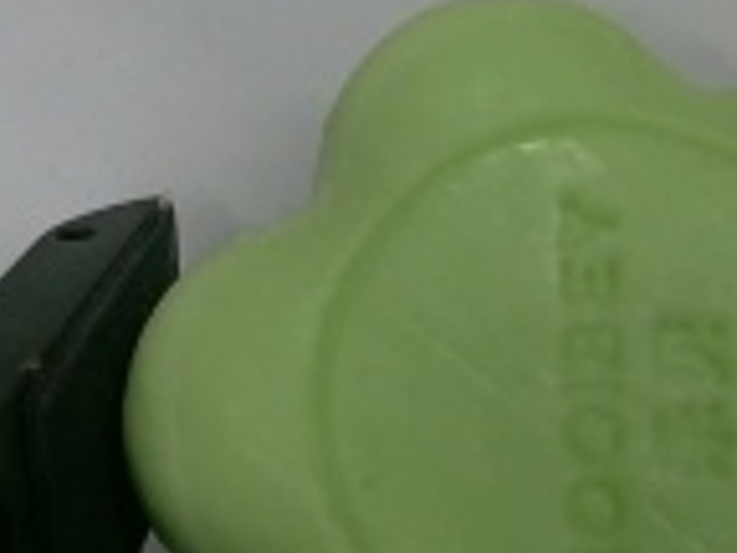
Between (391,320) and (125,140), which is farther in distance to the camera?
(125,140)

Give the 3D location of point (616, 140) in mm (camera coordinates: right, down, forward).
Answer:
(15, -8, 65)

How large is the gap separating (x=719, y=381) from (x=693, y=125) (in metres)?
0.015

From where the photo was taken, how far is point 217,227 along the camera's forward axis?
113 mm

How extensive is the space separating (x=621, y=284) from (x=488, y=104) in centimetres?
1.3

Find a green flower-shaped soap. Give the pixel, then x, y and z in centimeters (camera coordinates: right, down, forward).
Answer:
(591, 442), at (1.3, 0.9, 6.2)

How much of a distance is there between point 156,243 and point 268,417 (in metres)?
0.027

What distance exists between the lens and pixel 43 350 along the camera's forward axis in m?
0.071

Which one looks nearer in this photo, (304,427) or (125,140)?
(304,427)

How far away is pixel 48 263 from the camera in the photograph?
0.083m

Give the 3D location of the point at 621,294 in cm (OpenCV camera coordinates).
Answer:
(1.5, 0.1, 6.3)

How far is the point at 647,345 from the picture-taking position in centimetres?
6.3

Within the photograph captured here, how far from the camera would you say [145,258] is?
3.37 inches

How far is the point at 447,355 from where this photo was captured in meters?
0.064

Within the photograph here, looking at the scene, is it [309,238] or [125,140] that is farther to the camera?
[125,140]

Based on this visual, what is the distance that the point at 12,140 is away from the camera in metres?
0.116

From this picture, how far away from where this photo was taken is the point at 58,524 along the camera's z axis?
0.232 feet
